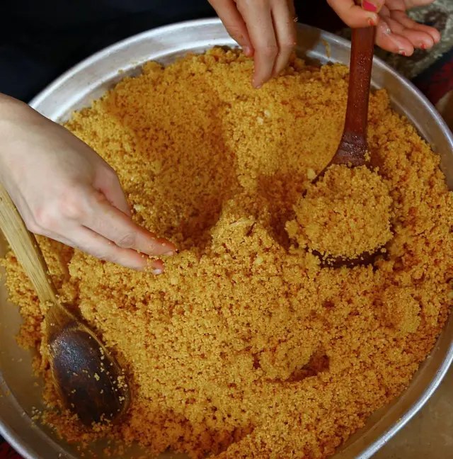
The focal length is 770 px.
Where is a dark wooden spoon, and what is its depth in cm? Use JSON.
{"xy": [356, 125], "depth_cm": 65.0}
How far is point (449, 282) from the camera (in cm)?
66.0
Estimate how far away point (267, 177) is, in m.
0.69
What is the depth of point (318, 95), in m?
0.69
